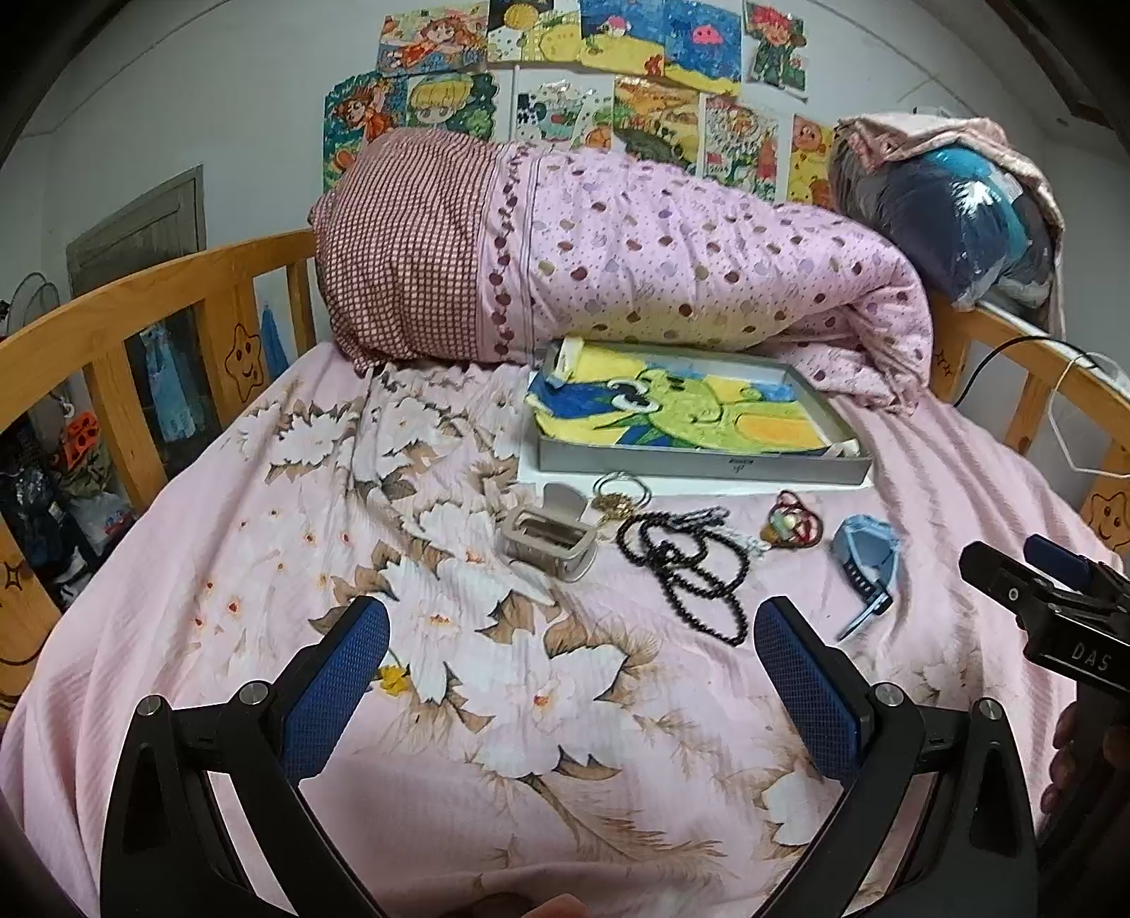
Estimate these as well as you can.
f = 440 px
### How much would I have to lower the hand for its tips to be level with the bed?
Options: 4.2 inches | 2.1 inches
4.2 inches

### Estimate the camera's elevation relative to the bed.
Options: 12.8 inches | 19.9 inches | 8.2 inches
8.2 inches

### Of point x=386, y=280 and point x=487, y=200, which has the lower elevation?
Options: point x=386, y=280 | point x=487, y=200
point x=386, y=280

